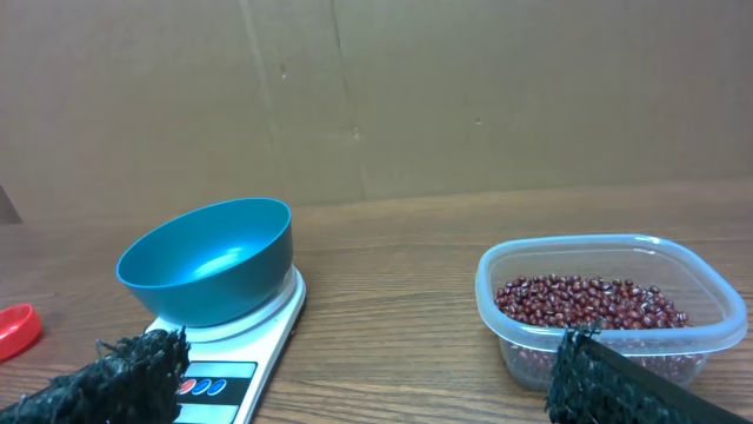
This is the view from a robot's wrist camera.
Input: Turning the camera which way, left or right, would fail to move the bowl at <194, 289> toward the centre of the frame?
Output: right
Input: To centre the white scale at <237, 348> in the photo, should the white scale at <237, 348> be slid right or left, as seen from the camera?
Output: right
